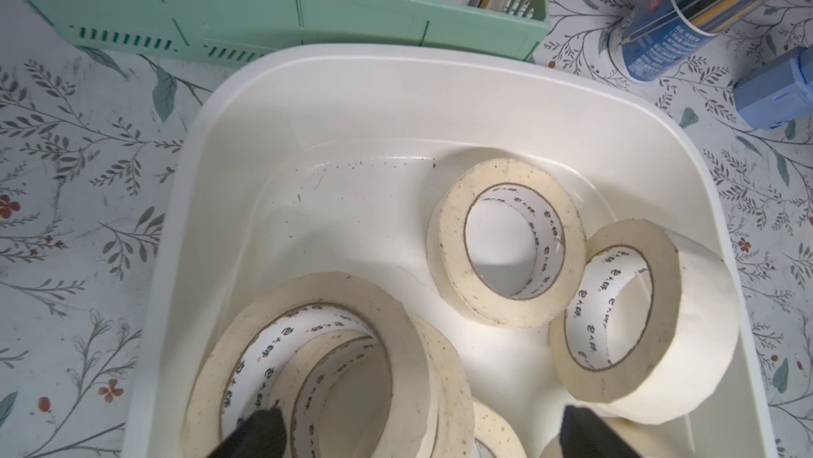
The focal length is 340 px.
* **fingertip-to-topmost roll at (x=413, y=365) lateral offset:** 0.2 centimetres to the left
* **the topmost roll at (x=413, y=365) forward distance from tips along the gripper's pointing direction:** 5.2 centimetres
